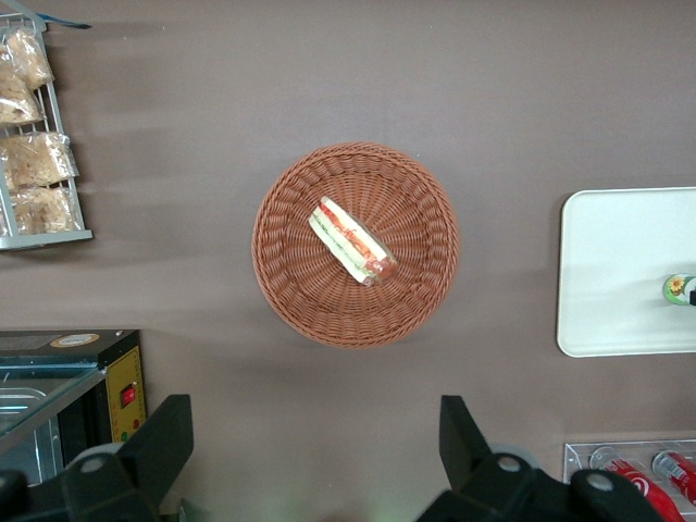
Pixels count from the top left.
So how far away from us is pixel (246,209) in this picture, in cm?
61.4 cm

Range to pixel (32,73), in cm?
53.2 cm

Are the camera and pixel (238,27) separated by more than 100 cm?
Nope

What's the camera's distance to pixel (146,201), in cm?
60.9 cm

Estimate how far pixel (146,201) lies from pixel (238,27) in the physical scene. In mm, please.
275 mm

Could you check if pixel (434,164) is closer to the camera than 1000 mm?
Yep

